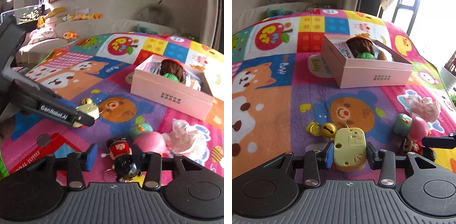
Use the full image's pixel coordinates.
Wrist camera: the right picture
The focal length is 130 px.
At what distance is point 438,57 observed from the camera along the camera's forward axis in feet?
5.679

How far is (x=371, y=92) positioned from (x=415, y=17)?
278.6 cm

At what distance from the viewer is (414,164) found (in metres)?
0.069

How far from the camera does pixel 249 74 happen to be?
0.258 meters

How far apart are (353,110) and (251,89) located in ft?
0.723

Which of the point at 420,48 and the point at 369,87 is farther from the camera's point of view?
the point at 420,48

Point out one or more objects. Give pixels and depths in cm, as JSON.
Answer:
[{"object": "gold bell", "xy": [329, 129], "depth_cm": 16.5}, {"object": "pink open box", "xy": [373, 75], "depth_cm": 26.6}, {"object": "teal toy", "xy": [402, 124], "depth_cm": 18.9}, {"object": "pale yellow keychain toy", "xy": [349, 148], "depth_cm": 13.3}, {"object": "crumpled pink wrapper", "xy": [424, 107], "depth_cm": 22.0}, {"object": "pink ball", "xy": [418, 128], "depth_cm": 18.1}]

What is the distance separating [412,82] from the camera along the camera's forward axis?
1.160 ft

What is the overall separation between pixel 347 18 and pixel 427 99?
459mm

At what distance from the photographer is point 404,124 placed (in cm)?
18.7

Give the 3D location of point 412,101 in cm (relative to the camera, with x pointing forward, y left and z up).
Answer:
(22.9, -13.5, 2.0)

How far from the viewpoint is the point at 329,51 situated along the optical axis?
0.968ft

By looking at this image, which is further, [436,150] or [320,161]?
[436,150]

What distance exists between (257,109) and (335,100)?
14.7 cm

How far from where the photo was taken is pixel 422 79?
1.349ft

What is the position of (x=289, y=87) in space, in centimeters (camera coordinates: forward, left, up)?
(24.3, 11.2, 5.0)

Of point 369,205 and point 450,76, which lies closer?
point 369,205

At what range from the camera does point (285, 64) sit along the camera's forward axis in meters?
0.307
